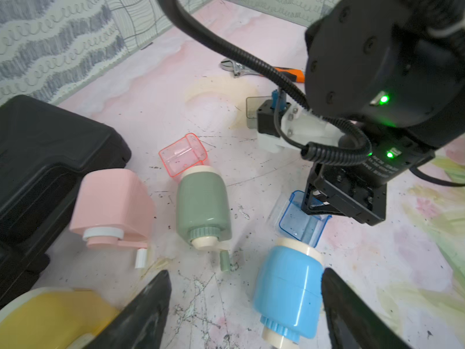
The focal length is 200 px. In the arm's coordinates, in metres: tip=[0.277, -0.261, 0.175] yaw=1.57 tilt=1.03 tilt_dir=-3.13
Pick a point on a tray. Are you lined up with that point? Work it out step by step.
Tray: pixel (298, 223)
Spot straight below the gripper: (248, 293)
Gap right in the image ≈ 0.070 m
Gap up in the image ≈ 0.079 m
Image right, in the arm's axes = (cos(yaw), sin(yaw)) = (cos(1.57), sin(1.57)) = (0.001, 1.000)
Image up, in the arm's axes = (-sin(yaw), cos(yaw)) = (-1.000, 0.001)
Move = gap right · image right + gap up · image up = 0.070 · (0.001, 1.000) + 0.079 · (-1.000, 0.001) = (-0.079, 0.070) m
New position = tip + move = (0.277, -0.261) + (-0.079, 0.070) = (0.198, -0.191) m
Distance to move = √((-0.079)² + 0.070²) = 0.106 m
Lined up (within 0.02 m)? 0.106 ≥ 0.02, so no
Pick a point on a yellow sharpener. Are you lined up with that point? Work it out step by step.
Yellow sharpener: pixel (46, 314)
Spot straight below the gripper: (248, 293)
Gap right in the image ≈ -0.164 m
Gap up in the image ≈ -0.017 m
Image right, in the arm's axes = (cos(yaw), sin(yaw)) = (cos(1.57), sin(1.57)) = (0.001, 1.000)
Image up, in the arm's axes = (-sin(yaw), cos(yaw)) = (-1.000, 0.001)
Move = gap right · image right + gap up · image up = -0.164 · (0.001, 1.000) + (-0.017) · (-1.000, 0.001) = (0.017, -0.164) m
New position = tip + move = (0.277, -0.261) + (0.017, -0.164) = (0.294, -0.425) m
Distance to move = √(0.017² + (-0.164)²) = 0.165 m
Lined up (within 0.02 m)? 0.165 ≥ 0.02, so no
